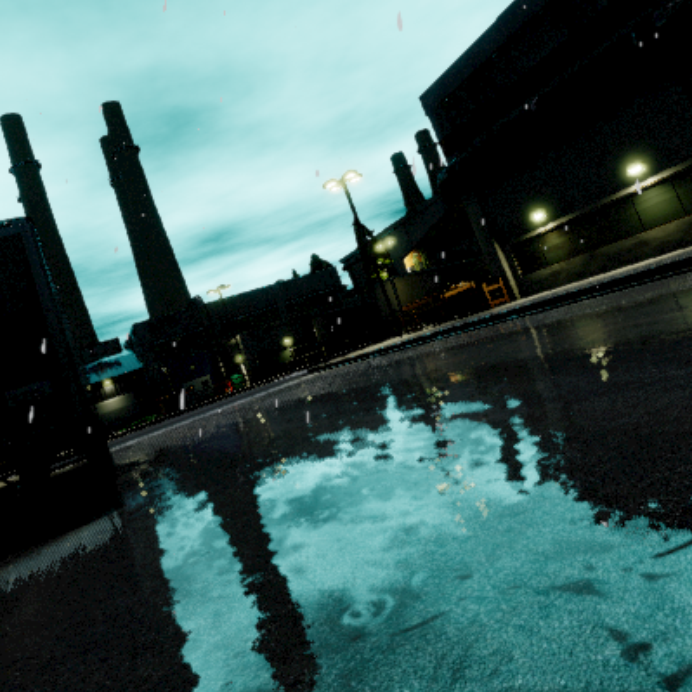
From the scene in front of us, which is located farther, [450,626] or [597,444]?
[597,444]

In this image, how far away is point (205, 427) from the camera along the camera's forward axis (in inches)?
688

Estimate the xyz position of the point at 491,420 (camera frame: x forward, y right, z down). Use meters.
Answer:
(4.93, 1.20, 0.61)

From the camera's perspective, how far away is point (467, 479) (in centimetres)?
357

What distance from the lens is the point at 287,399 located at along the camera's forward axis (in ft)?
56.0

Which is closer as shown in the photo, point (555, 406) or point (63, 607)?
point (63, 607)

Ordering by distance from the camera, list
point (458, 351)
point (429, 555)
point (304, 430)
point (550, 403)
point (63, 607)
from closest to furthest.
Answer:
point (429, 555) → point (63, 607) → point (550, 403) → point (304, 430) → point (458, 351)

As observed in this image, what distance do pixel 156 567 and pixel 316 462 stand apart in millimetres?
2106

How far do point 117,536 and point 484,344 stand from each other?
8.93m

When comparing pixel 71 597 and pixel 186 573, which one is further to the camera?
pixel 71 597

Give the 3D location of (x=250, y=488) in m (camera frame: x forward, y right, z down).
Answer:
(5.56, -0.96, 1.37)

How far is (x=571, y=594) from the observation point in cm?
201

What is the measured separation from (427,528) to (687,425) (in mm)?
1518

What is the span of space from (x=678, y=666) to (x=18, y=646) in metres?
3.39

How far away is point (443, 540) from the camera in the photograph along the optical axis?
278 centimetres

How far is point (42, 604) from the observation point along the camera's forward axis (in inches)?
156

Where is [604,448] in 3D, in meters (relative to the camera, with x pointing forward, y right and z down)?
(3.31, 1.41, 0.55)

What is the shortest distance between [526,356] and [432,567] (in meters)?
6.10

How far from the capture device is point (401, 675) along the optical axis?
1864mm

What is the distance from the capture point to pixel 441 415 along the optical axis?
594 cm

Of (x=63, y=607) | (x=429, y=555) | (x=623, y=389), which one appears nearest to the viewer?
(x=429, y=555)

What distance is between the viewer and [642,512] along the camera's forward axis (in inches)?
95.0

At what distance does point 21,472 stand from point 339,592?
1769 centimetres
